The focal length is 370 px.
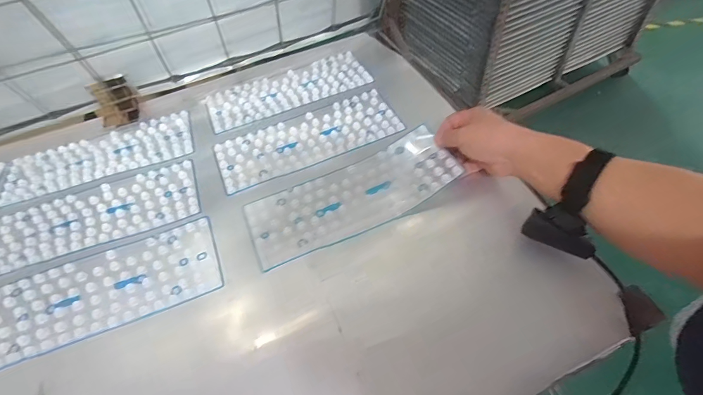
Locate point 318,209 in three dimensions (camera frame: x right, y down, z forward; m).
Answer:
(-0.043, 0.016, 0.488)

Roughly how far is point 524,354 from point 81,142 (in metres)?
0.687

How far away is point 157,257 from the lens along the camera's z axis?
465 mm

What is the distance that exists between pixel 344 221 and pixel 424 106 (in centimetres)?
24.0

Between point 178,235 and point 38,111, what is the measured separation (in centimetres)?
33.4

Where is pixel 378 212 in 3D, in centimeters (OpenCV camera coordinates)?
(3.4, 1.9, 47.9)

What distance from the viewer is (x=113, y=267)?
0.456 m

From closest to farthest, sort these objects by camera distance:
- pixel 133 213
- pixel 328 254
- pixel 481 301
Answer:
pixel 481 301 → pixel 328 254 → pixel 133 213

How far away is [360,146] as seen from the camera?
1.794ft

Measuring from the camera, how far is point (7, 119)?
1.897ft

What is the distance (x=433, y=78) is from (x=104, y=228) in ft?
4.828

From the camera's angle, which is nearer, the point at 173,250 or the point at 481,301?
the point at 481,301

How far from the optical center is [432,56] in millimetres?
1664

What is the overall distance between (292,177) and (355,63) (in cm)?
26.6

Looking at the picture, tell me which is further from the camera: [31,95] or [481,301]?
[31,95]

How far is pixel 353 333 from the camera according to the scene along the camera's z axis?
387mm

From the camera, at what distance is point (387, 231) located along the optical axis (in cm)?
45.6

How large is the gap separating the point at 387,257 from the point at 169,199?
31.3cm

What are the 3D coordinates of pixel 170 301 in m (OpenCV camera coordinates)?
(-0.207, 0.119, 0.429)

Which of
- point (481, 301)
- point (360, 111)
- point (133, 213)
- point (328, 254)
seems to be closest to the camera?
point (481, 301)

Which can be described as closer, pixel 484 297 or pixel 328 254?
pixel 484 297

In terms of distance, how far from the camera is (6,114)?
568 millimetres

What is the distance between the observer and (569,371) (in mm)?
348
